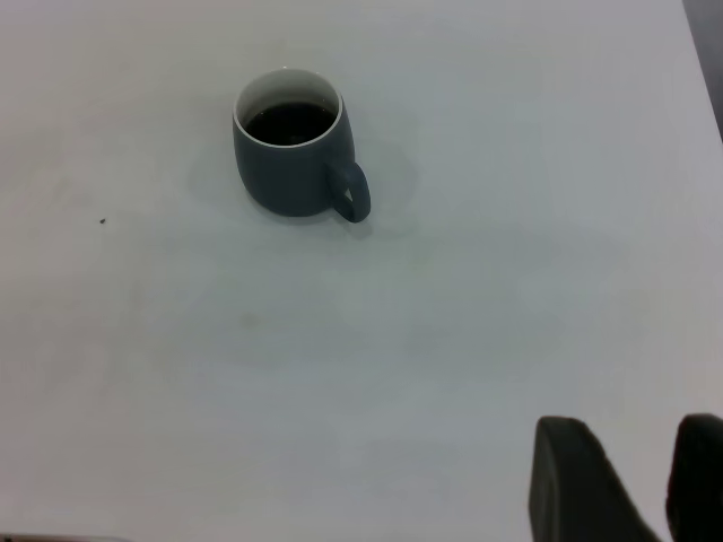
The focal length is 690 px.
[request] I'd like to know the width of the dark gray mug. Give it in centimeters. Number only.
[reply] 9.3
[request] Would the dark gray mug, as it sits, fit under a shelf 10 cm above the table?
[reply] yes
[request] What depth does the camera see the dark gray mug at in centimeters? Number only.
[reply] 51.8
